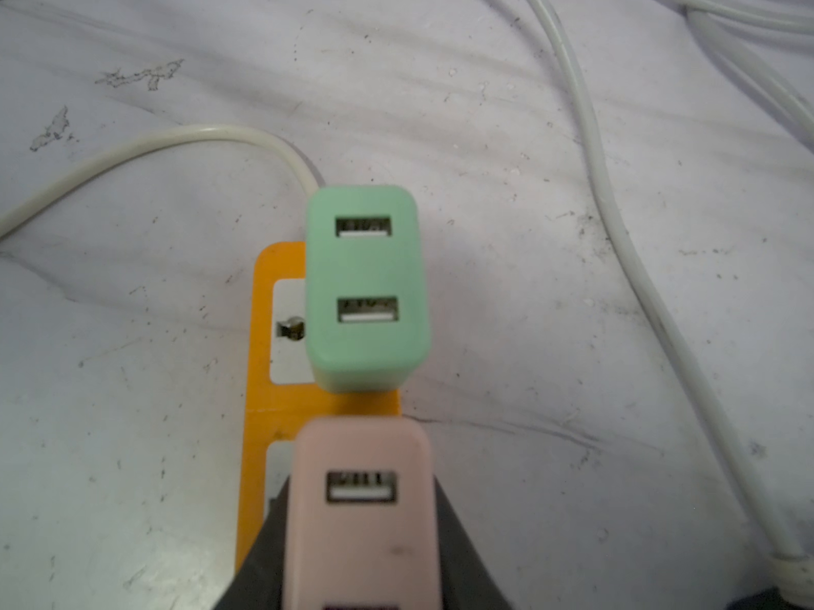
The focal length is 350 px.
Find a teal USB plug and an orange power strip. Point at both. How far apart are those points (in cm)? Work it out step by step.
Teal USB plug: at (368, 327), depth ≈ 6.9 cm
Orange power strip: at (283, 408), depth ≈ 10.6 cm
Gap in the image plane ≈ 3.6 cm
Depth gap = 10.6 - 6.9 = 3.7 cm
Total distance = √(gap in the image plane² + depth gap²) = √(3.6² + 3.7²) = 5.2 cm
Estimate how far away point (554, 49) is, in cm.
20.6
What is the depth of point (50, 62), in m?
0.198
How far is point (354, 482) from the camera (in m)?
0.061
